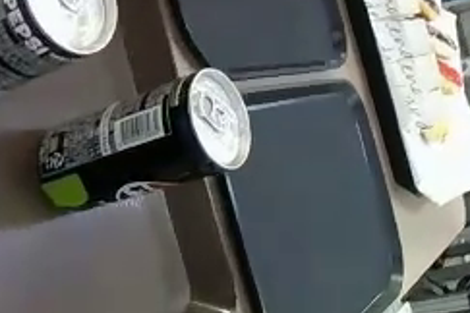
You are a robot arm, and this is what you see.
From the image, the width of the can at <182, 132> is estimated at 4 centimeters.
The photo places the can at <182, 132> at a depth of 32 centimeters.
